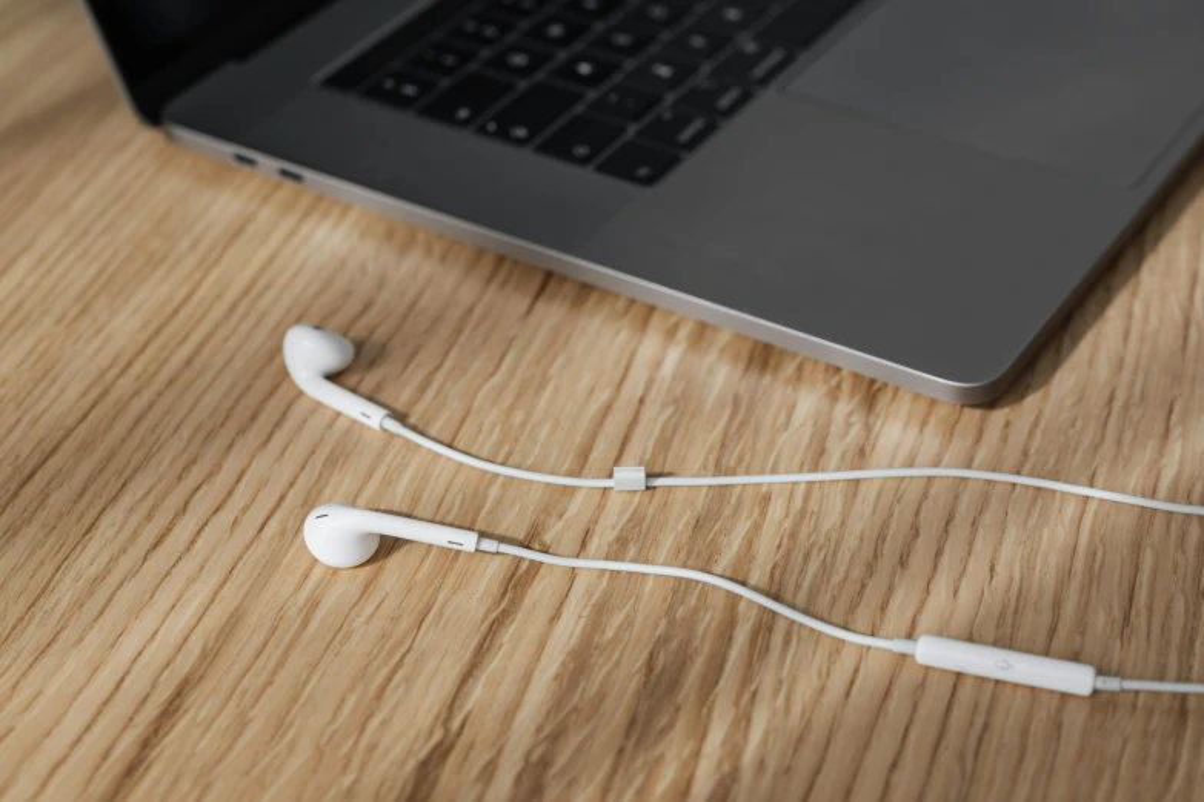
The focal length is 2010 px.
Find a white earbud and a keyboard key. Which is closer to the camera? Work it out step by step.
White earbud: pixel (366, 530), depth ≈ 41.7 cm
Keyboard key: pixel (531, 114), depth ≈ 50.7 cm
Comparison: 41.7 < 50.7
Closer to the camera: white earbud
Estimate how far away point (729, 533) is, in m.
0.425
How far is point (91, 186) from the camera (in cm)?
53.4
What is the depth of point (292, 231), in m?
0.511
